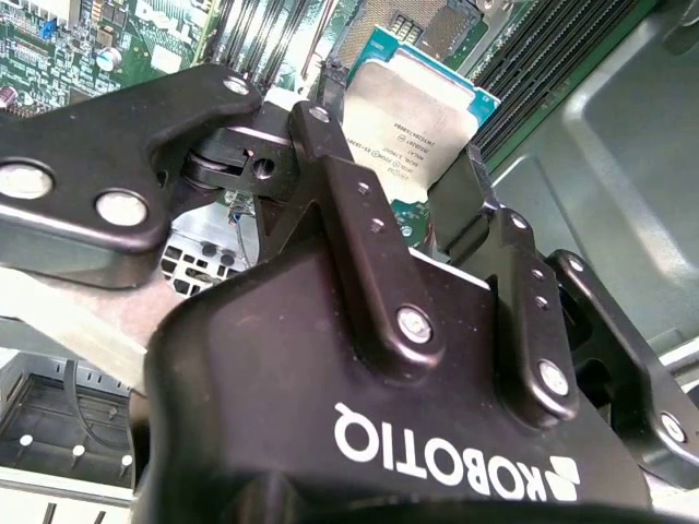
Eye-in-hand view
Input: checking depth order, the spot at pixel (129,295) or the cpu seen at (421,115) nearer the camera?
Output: The spot at pixel (129,295), it seems.
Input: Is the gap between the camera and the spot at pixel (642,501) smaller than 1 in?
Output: nope
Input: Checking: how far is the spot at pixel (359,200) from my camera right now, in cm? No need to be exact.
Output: The camera is 8 cm from the spot at pixel (359,200).
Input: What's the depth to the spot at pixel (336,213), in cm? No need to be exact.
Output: 7 cm or so.
